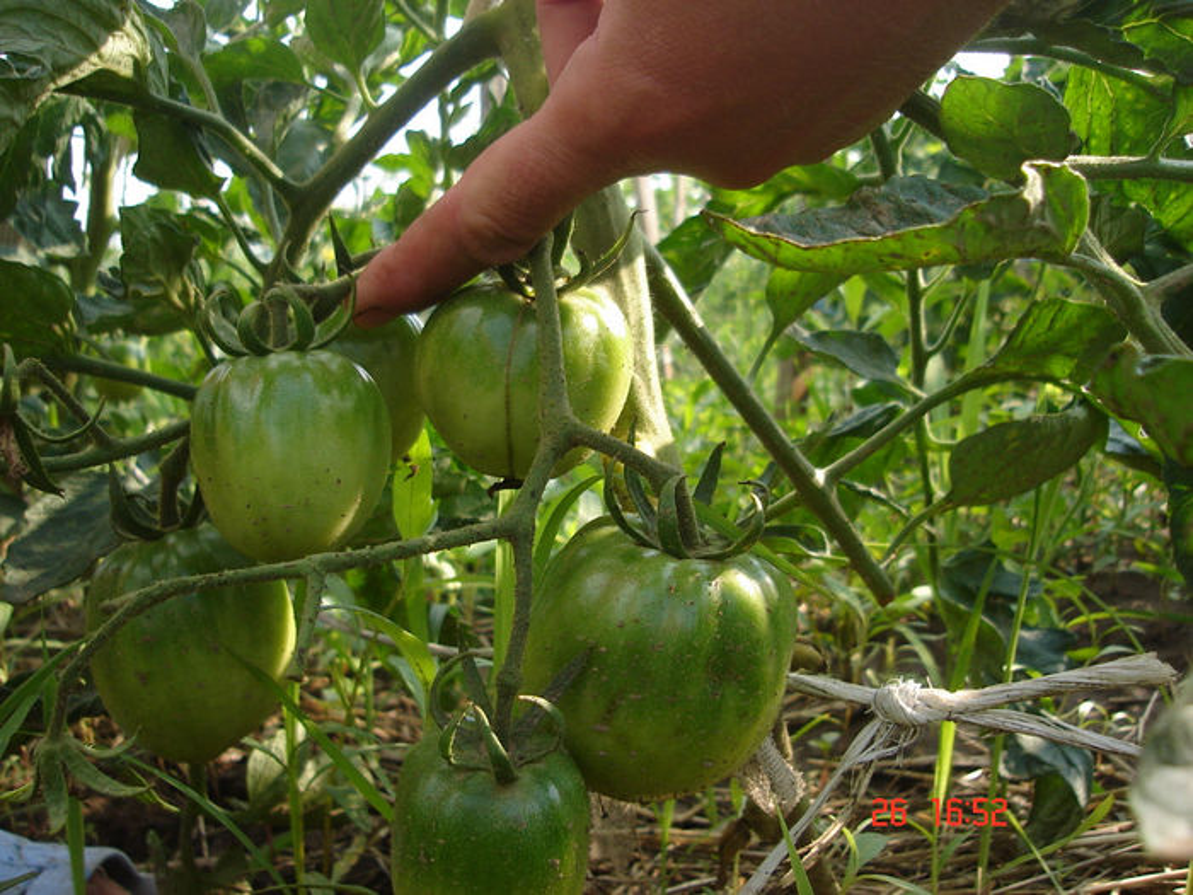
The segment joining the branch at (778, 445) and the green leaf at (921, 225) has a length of 15.2 centimetres.
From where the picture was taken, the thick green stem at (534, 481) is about 37.7 centimetres away.
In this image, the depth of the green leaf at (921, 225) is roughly 39.3 centimetres.
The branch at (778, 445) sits 53.4 centimetres from the camera.
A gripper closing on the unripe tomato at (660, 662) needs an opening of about 6.8 centimetres.
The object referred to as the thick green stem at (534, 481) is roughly 12.5 centimetres long.
